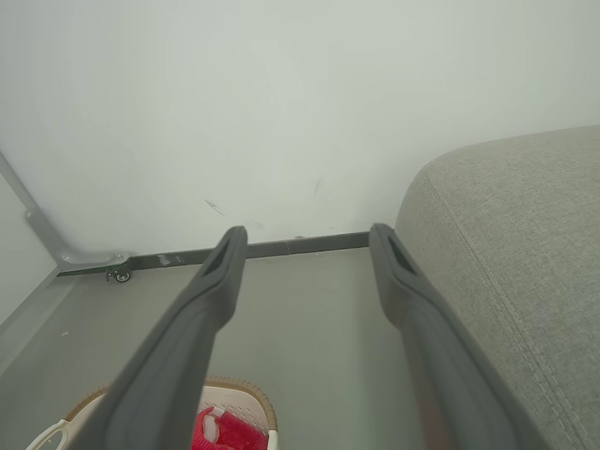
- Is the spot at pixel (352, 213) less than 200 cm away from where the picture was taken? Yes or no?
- Yes
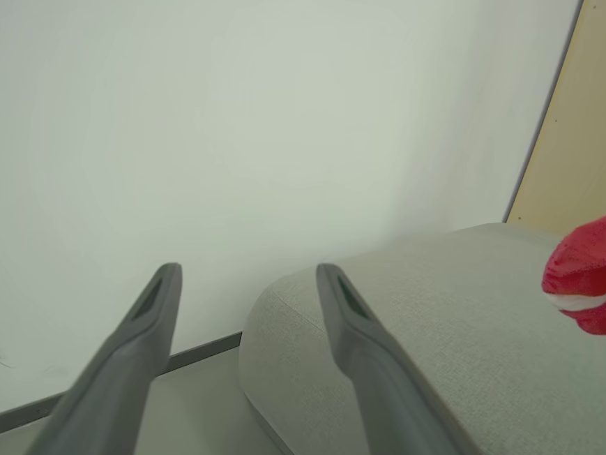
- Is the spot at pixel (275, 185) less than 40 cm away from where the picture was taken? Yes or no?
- No
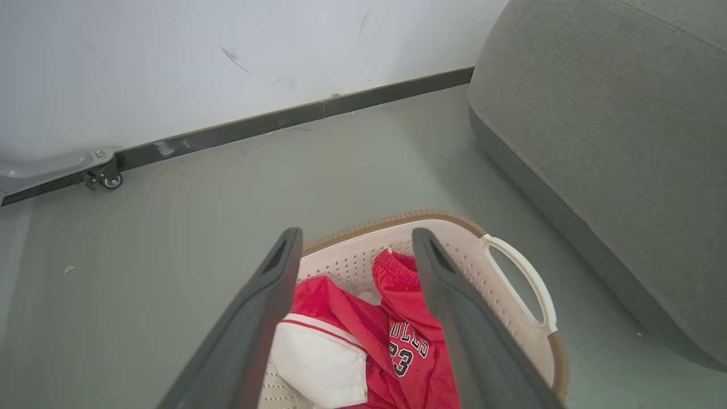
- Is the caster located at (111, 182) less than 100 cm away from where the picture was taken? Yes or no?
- Yes
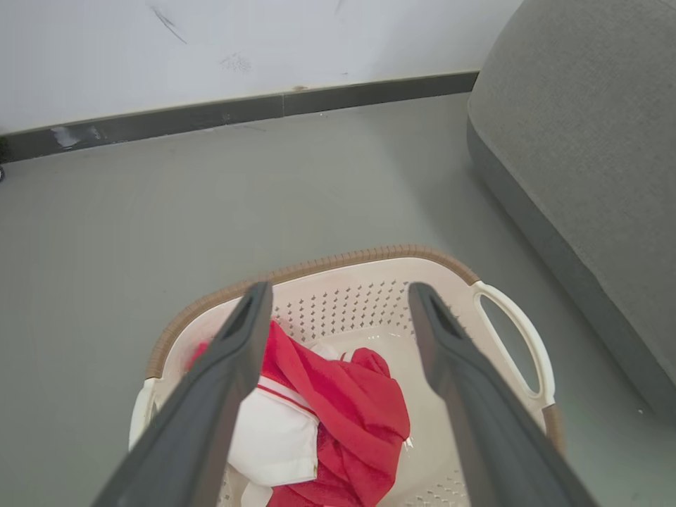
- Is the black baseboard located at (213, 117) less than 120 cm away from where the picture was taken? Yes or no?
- Yes
